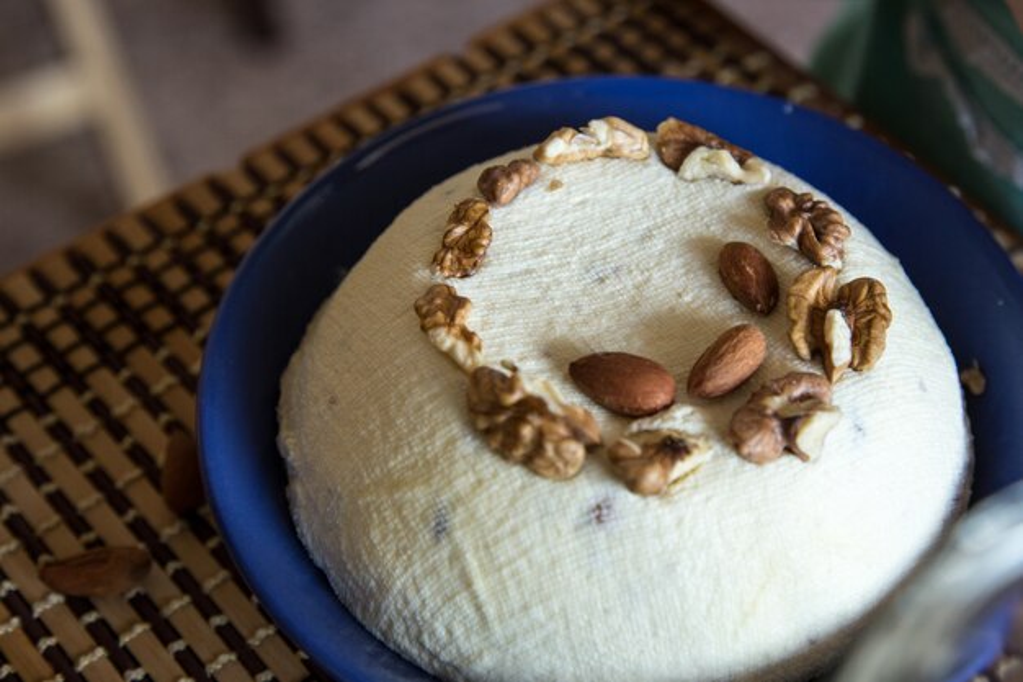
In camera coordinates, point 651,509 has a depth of 39 cm.
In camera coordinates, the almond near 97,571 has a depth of 47 cm.
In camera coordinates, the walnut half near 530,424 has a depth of 40 cm.
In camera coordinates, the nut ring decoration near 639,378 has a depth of 41 cm.
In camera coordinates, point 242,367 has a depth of 47 cm.
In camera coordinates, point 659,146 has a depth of 46 cm.
